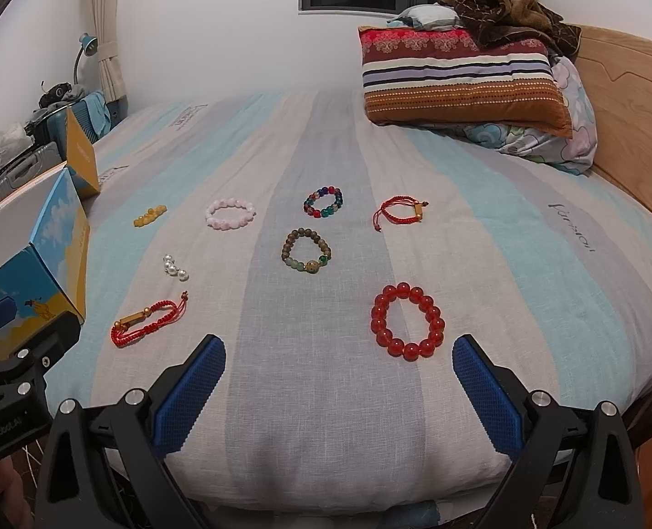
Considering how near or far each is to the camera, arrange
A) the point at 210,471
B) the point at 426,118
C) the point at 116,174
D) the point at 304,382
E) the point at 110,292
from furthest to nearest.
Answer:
the point at 426,118 > the point at 116,174 > the point at 110,292 > the point at 304,382 > the point at 210,471

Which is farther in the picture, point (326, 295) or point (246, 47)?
point (246, 47)

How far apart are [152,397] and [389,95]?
90.3 cm

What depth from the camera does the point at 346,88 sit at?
109.4 centimetres

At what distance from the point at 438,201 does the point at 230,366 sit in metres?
0.36

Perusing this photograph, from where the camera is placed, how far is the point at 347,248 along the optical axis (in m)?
0.31

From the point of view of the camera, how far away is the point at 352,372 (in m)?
0.20

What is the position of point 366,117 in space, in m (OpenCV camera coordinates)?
(0.129, -0.491, 0.841)

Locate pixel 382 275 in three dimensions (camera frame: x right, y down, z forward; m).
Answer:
(0.057, 0.011, 0.280)

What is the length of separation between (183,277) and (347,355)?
18.8 cm

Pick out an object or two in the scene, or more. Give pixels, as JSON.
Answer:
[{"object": "thin red cord bracelet", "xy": [399, 210]}, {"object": "multicolour bracelet", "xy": [323, 201]}, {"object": "brown-green bracelet", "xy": [306, 251]}, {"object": "red bead bracelet", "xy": [408, 319]}]

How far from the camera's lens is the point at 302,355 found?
21.5cm

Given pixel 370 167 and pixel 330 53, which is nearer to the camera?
pixel 370 167

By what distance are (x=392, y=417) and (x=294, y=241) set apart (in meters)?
0.21

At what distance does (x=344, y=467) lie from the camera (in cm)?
15.0

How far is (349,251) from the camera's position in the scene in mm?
307

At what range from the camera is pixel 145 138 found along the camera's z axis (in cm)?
80.9

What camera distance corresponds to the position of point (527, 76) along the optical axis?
0.49 meters
